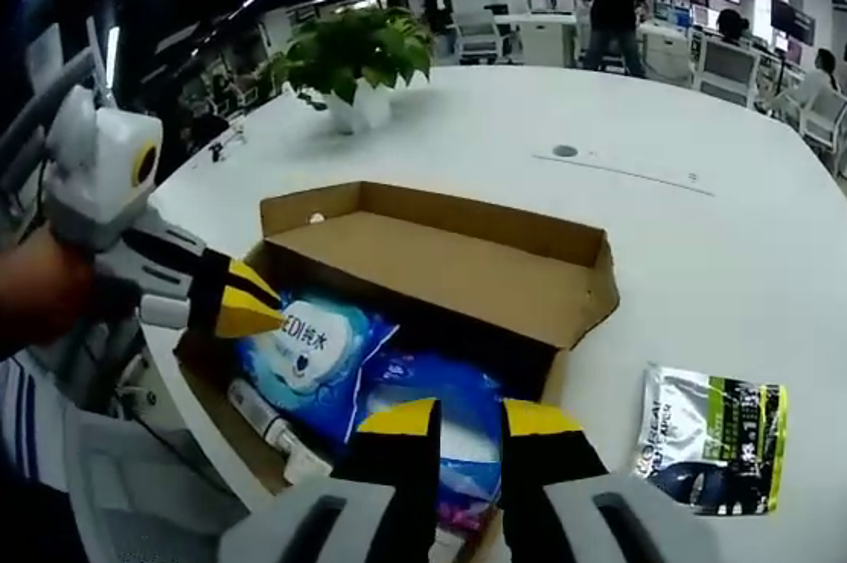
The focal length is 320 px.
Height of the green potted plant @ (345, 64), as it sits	10.2 inches
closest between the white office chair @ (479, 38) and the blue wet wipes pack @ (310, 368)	the blue wet wipes pack
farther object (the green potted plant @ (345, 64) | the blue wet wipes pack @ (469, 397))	the green potted plant
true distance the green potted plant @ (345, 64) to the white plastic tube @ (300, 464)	24.8 inches
